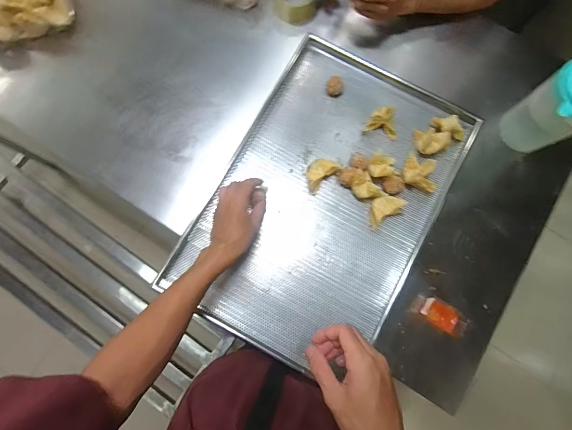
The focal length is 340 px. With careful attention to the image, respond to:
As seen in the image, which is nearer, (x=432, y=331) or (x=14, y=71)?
(x=432, y=331)

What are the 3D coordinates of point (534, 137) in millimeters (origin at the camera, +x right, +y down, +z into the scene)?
(512, -159, 690)

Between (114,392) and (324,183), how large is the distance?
0.497 metres

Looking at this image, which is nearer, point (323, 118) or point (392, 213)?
point (392, 213)

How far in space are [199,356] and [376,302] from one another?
0.475 meters

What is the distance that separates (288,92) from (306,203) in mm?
244

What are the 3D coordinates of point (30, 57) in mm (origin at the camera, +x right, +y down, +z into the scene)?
(-592, -365, 776)

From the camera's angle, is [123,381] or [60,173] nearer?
[123,381]

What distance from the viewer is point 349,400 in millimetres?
373

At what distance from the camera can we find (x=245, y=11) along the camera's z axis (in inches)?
31.40

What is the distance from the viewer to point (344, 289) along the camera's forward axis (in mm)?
666

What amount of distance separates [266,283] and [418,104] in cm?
50.1

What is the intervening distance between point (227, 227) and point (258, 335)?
0.754ft

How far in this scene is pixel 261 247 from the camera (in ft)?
2.252

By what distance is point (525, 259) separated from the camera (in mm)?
674

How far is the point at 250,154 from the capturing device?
68.7 cm

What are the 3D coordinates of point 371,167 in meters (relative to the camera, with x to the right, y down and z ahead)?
(0.172, -0.095, 0.675)

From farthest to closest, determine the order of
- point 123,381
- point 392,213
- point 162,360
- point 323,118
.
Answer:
point 323,118 > point 392,213 > point 162,360 > point 123,381

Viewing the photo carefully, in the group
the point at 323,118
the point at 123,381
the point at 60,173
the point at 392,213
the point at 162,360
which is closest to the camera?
the point at 123,381

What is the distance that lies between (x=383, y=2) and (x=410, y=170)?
1.083ft

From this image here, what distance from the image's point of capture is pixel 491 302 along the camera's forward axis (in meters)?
0.672

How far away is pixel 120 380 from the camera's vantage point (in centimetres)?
40.9

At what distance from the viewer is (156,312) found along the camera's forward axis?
1.496 feet
